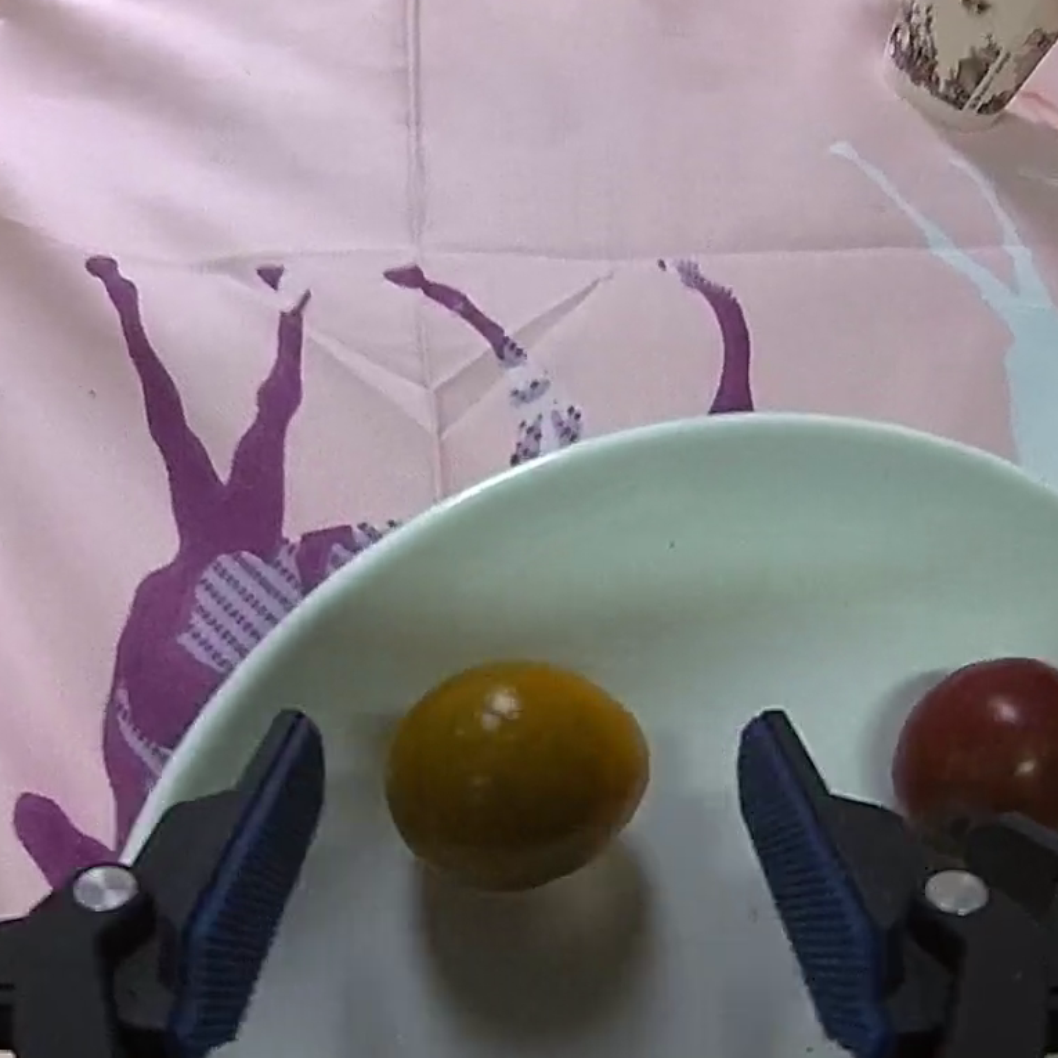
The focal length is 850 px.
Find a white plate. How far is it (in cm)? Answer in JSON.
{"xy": [747, 484], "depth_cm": 16.2}
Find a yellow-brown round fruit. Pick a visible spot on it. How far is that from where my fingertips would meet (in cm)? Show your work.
Where the fingertips would meet: at (524, 727), depth ≈ 13.1 cm
Yellow-brown round fruit: at (517, 791), depth ≈ 12.1 cm
Ahead = object depth - fingertip depth = 12.1 - 13.1 = -1.0 cm
Right of the fingertips ≈ -0.1 cm
Down from the fingertips ≈ 0.8 cm
Distance = √(ahead² + right² + down²) = √((-1.0)² + (-0.1)² + 0.8²) = 1.3 cm
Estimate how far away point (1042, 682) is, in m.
0.140
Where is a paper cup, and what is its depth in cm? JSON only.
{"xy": [990, 4], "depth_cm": 22.4}
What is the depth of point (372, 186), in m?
0.236
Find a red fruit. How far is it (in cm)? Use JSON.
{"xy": [995, 764], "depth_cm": 13.6}
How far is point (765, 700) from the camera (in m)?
0.163
